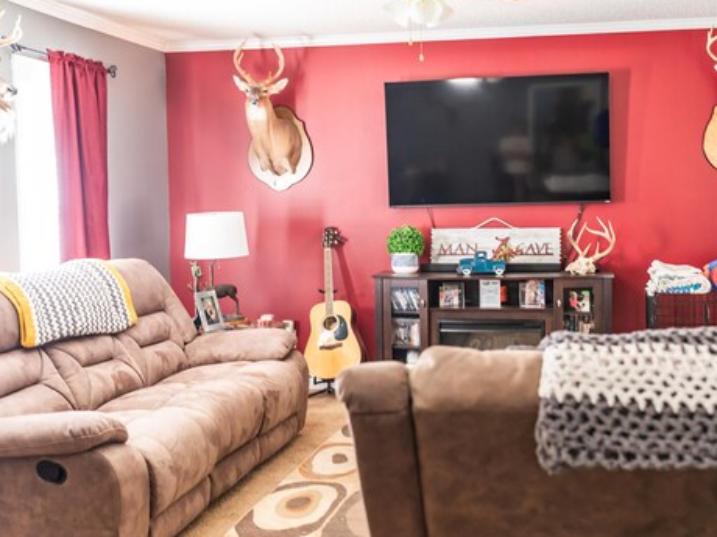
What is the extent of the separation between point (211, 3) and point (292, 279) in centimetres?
200

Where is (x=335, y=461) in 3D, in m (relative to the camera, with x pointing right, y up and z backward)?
(-0.11, -0.93, -3.91)

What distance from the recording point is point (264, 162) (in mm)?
5646

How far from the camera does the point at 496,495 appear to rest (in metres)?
1.91

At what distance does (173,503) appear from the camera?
3022mm

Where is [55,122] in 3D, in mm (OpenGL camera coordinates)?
(-1682, 817, -4563)

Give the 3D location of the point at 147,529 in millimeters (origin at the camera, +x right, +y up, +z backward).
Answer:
(-715, -889, -2806)

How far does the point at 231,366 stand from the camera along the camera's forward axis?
409 centimetres

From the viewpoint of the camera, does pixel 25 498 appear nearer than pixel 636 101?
Yes

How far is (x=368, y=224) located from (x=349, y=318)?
0.70 metres

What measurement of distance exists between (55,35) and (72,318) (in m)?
2.00

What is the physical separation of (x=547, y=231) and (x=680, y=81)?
4.31 feet

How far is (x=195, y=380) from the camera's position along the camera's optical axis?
12.6 ft

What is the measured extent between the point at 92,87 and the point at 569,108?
3.00m

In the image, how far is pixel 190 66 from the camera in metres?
5.84

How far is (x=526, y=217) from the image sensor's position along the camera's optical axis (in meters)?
5.42

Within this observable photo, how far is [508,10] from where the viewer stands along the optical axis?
4.85 m

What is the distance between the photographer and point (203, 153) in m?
5.88

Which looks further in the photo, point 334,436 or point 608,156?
point 608,156

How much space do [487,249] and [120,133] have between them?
2.55 meters

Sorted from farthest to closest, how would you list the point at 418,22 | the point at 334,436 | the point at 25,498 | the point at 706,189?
the point at 706,189
the point at 334,436
the point at 418,22
the point at 25,498

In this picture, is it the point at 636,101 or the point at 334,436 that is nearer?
the point at 334,436

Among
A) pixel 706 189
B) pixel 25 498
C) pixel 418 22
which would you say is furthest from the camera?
pixel 706 189
